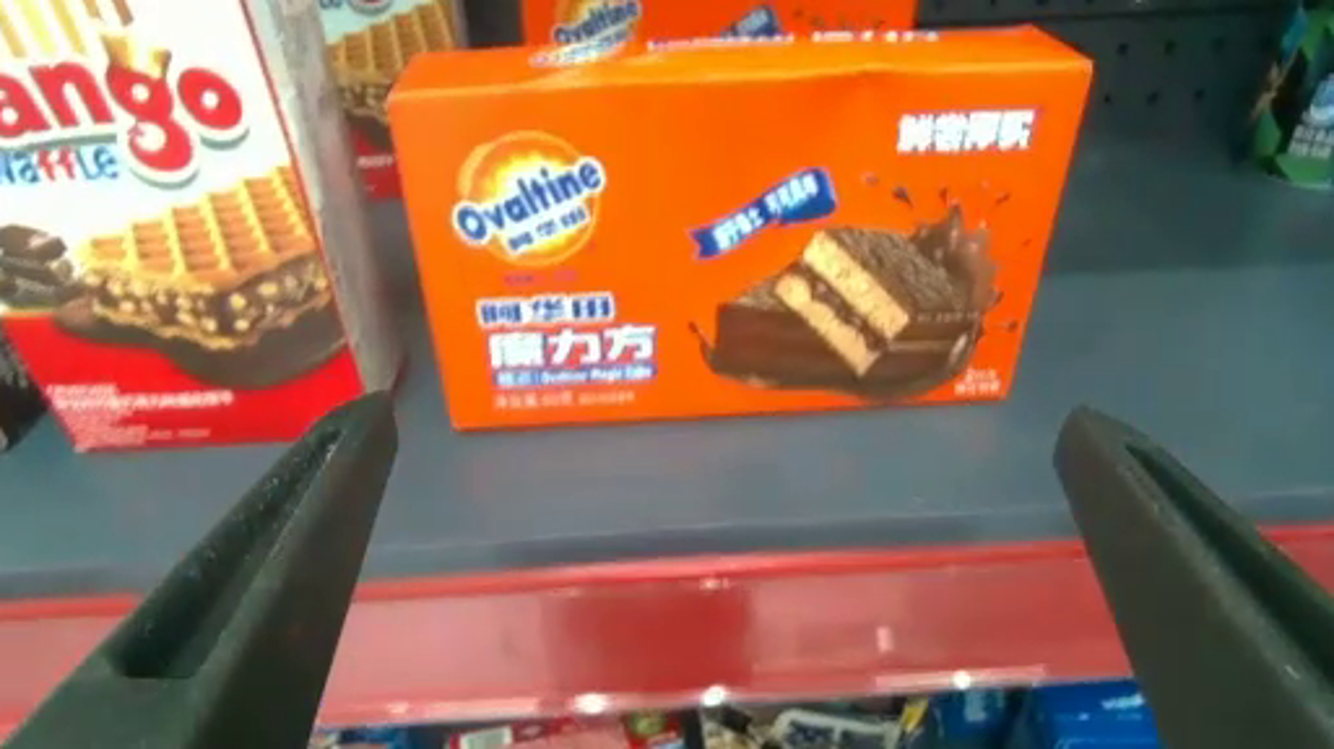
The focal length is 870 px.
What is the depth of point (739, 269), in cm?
22.0
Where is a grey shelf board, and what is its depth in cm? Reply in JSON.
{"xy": [1278, 347], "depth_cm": 28.9}
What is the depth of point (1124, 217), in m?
0.367
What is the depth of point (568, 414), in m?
0.245
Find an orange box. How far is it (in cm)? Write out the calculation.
Pixel: (729, 222)
Edge pixels: (418, 242), (1054, 210)
Size in pixels = √((1054 - 418)² + (242 - 210)²) = 637 px
Actual size ≈ 15.8 cm
Depth = focal length · actual size / size in pixels = 870 · 15.8 / 637 = 21.6 cm
